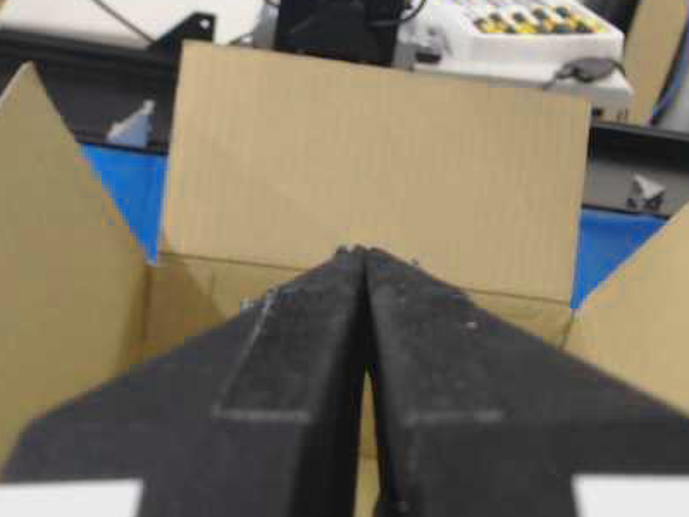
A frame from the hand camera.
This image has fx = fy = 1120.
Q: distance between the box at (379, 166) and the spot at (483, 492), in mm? 310 mm
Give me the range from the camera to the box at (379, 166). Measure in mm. 391 mm
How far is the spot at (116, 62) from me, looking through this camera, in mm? 724 mm
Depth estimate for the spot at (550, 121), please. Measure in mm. 391 mm
